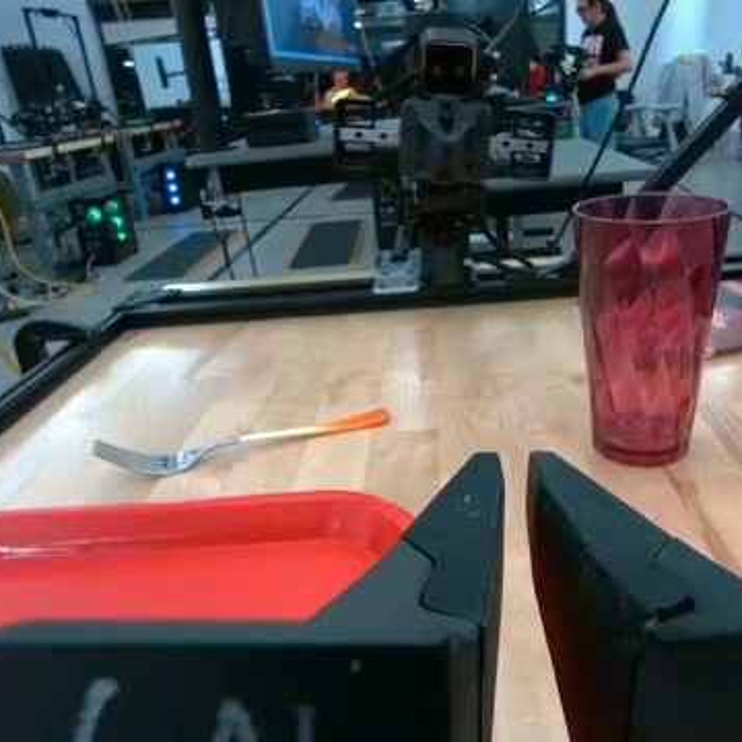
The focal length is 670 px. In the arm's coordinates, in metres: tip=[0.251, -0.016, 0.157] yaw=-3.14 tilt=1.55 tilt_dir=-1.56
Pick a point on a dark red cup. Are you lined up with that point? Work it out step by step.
Dark red cup: pixel (650, 235)
Spot straight below the gripper: below the image
Offset right in the image ≈ 0.095 m
Offset up in the image ≈ 0.277 m
Image right, in the arm's axes = (cos(yaw), sin(yaw)) = (cos(-3.14), sin(-3.14)) = (-1.000, -0.002)
Image up, in the arm's axes = (-sin(yaw), cos(yaw)) = (0.002, -1.000)
Move = offset right × image right + offset up × image up = 0.095 × (-1.000, -0.002) + 0.277 × (0.002, -1.000) = (-0.094, -0.277) m
New position = tip + move = (0.251, -0.016) + (-0.094, -0.277) = (0.157, -0.293) m
Distance to move = √((-0.094)² + (-0.277)²) = 0.293 m
Lined up (within 0.02 m)? 0.293 ≥ 0.02, so no
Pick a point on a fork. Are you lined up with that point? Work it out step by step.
Fork: pixel (155, 464)
Spot straight below the gripper: below the image
Offset right in the image ≈ -0.235 m
Offset up in the image ≈ 0.320 m
Image right, in the arm's axes = (cos(yaw), sin(yaw)) = (cos(-3.14), sin(-3.14)) = (-1.000, -0.002)
Image up, in the arm's axes = (-sin(yaw), cos(yaw)) = (0.002, -1.000)
Move = offset right × image right + offset up × image up = -0.235 × (-1.000, -0.002) + 0.320 × (0.002, -1.000) = (0.236, -0.320) m
New position = tip + move = (0.251, -0.016) + (0.236, -0.320) = (0.487, -0.336) m
Distance to move = √(0.236² + (-0.320)²) = 0.398 m
Lined up (within 0.02 m)? 0.398 ≥ 0.02, so no
